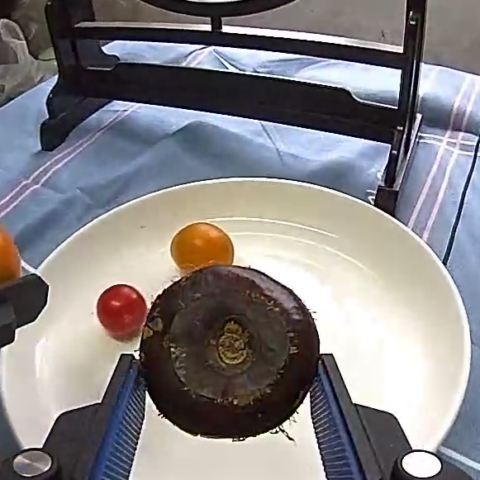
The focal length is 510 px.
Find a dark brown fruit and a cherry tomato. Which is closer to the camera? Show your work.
Dark brown fruit: pixel (230, 351), depth ≈ 11.1 cm
Cherry tomato: pixel (120, 309), depth ≈ 28.3 cm
Compare the depths: 11.1 < 28.3
Closer: dark brown fruit
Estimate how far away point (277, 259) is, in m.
0.334
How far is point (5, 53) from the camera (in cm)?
116.0
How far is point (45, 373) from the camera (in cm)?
26.7
